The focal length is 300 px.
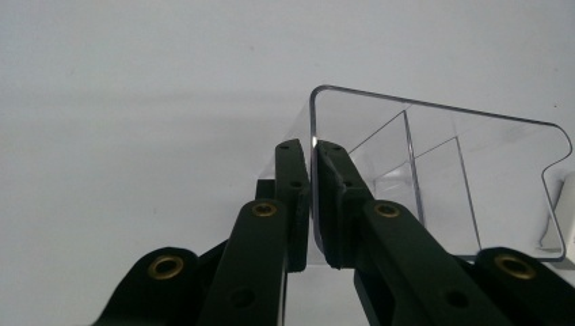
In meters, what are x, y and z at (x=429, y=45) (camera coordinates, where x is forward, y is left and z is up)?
(0.283, -0.137, 0.114)

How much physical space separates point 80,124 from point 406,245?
19.4 cm

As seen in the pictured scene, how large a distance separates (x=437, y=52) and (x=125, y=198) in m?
0.294

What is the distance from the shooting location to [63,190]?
16.4cm

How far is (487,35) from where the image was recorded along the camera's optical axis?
314mm

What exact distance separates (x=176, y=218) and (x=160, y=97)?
0.082m

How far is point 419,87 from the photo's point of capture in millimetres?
261

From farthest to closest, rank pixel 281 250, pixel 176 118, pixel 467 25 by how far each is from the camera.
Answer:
pixel 467 25, pixel 176 118, pixel 281 250

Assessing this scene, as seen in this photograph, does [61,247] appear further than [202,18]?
No

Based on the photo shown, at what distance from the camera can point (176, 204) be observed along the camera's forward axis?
178 mm

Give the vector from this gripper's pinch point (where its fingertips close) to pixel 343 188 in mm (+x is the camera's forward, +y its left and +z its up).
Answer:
(-27, -6, -5)

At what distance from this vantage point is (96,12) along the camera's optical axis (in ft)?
0.666

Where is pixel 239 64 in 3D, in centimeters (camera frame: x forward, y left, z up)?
(22.1, 3.6, 7.4)

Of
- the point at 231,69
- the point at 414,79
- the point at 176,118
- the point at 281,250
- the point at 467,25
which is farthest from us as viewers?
the point at 467,25

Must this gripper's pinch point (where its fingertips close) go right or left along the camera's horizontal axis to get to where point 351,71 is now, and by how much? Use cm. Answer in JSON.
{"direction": "right", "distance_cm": 4.4}

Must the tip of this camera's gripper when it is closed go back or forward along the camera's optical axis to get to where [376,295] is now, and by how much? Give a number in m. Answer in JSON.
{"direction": "back", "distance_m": 0.041}

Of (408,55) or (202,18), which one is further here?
(408,55)

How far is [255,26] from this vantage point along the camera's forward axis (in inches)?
9.29

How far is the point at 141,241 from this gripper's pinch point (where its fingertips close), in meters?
0.116

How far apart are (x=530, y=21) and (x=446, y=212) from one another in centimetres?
29.3

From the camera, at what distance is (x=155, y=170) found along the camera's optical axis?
0.181 m

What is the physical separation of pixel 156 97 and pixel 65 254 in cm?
10.6

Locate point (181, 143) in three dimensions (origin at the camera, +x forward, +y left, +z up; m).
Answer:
(0.190, 0.069, 0.013)

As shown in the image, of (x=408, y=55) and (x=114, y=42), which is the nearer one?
(x=114, y=42)

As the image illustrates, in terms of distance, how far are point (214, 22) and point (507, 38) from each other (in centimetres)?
31.6

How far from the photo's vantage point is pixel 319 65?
24.0cm

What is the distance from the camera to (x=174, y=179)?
18.2 centimetres
